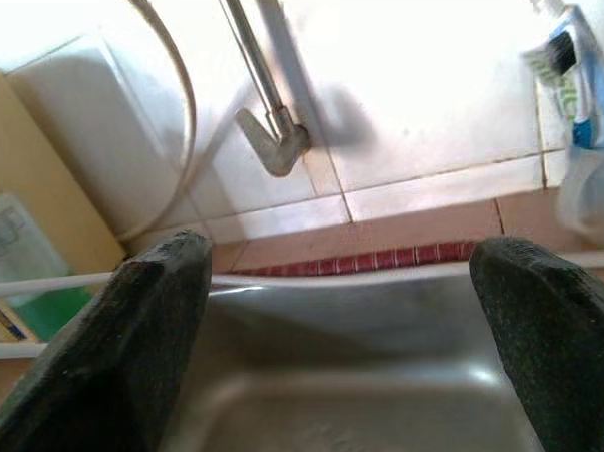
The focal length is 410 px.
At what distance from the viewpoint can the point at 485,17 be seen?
0.311 m

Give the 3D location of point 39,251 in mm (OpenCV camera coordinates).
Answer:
(-241, 23, 372)

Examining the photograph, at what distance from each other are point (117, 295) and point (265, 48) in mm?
349

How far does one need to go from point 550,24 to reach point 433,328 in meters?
0.259

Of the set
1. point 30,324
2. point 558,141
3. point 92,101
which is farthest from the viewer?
point 92,101

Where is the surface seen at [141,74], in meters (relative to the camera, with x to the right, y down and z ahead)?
(-0.169, -0.160, 0.427)

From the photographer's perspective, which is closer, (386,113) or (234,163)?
(386,113)

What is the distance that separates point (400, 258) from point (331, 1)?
0.749ft

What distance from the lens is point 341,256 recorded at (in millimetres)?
402

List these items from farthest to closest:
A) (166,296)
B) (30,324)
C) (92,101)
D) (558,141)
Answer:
(92,101) → (30,324) → (558,141) → (166,296)

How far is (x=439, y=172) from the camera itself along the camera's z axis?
0.391m

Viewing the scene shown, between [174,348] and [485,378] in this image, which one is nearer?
[174,348]

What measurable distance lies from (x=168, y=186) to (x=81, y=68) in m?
0.157

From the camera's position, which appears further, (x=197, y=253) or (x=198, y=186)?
(x=198, y=186)

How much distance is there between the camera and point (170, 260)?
0.078m

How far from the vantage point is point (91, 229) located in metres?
0.502

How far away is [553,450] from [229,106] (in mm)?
399

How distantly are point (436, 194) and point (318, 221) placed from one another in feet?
0.438

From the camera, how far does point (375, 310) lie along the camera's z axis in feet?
1.254

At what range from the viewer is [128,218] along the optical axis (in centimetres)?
54.7

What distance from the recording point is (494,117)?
0.348m

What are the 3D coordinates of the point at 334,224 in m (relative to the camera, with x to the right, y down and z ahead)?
(0.037, -0.001, 0.458)

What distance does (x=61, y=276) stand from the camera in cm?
38.8
